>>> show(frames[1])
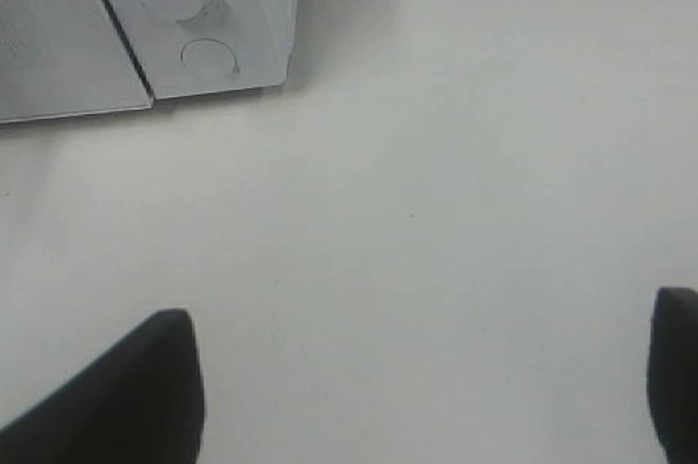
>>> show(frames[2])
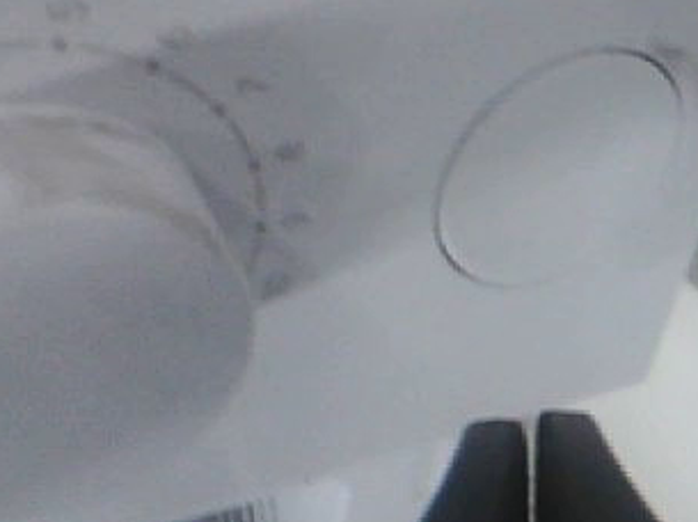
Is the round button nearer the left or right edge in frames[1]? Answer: left
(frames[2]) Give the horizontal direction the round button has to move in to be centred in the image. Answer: left
